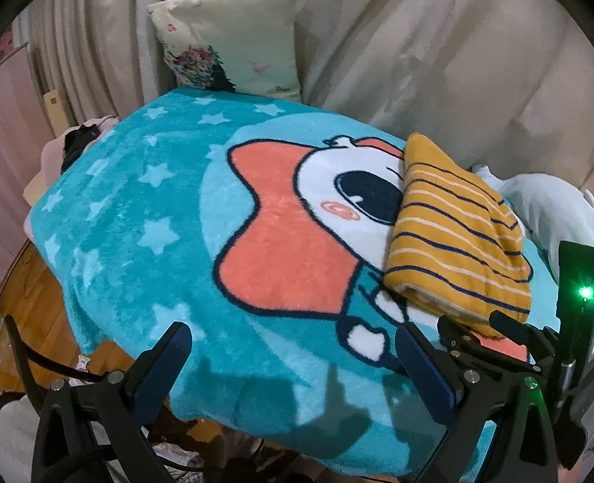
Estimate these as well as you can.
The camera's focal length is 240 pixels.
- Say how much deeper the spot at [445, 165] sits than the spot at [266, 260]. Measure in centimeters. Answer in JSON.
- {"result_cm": 5.3}
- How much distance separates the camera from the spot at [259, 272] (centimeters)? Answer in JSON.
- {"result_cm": 23.8}
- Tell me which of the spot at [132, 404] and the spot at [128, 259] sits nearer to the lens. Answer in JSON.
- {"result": "spot at [132, 404]"}
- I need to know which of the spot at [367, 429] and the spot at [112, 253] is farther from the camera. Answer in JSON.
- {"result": "spot at [112, 253]"}
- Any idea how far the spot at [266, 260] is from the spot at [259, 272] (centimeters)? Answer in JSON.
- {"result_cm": 1.6}
